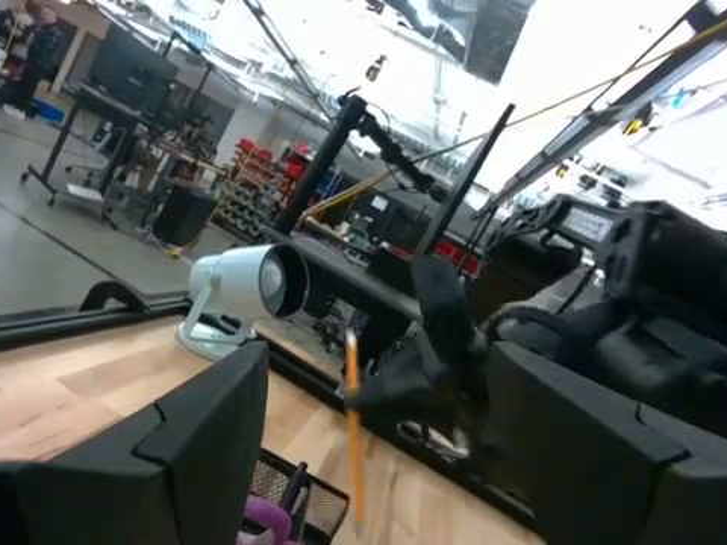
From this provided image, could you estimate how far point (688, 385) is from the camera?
24.9cm

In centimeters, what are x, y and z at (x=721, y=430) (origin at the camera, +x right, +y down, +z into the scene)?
(17.5, 7.8, 24.8)

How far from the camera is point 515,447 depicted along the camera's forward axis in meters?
0.094

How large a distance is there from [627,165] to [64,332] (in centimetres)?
461.0

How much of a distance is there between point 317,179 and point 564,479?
115.3 centimetres

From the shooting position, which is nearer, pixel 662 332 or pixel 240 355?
pixel 240 355

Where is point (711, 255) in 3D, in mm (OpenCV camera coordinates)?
(206, -10, 301)

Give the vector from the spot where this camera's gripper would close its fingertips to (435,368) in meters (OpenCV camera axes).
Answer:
(0.044, 0.044, 0.221)

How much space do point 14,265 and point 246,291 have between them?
250.6 centimetres

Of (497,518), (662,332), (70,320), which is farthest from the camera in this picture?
(497,518)

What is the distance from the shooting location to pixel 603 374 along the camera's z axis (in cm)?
30.0

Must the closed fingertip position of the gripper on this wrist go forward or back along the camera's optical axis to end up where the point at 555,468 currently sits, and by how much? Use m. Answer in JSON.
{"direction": "back", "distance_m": 0.029}

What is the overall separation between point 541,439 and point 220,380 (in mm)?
56

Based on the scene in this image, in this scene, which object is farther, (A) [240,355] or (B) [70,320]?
(B) [70,320]

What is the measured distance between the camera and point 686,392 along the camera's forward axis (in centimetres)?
24.9

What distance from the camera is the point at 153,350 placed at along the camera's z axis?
1.984 ft

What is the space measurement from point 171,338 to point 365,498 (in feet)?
1.103

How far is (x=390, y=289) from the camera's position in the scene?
1.192 metres

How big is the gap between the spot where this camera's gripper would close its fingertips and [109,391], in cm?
45.3

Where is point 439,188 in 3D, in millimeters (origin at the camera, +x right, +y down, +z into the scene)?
(206, -229, 1354)

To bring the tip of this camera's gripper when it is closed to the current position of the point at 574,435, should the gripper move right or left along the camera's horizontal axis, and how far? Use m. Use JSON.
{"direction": "right", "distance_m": 0.028}

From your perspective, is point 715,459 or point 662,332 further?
point 662,332

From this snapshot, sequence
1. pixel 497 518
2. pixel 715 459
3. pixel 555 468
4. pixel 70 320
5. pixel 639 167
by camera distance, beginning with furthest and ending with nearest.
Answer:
pixel 639 167, pixel 497 518, pixel 70 320, pixel 555 468, pixel 715 459

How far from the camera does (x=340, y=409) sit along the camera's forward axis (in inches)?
29.34

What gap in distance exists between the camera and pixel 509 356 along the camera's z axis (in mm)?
98

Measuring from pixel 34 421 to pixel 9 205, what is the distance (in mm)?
3628

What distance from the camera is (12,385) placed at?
40.1 centimetres
